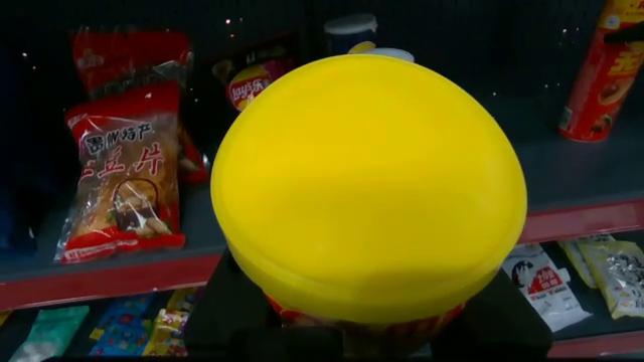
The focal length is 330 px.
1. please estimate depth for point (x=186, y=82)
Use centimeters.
about 55.0 cm
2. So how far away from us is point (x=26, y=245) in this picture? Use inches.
about 18.7 in
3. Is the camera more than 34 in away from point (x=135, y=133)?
no
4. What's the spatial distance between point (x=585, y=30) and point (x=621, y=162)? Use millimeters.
about 272 mm
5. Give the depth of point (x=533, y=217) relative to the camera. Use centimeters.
about 38.9 cm
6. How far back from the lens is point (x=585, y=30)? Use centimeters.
about 57.1 cm
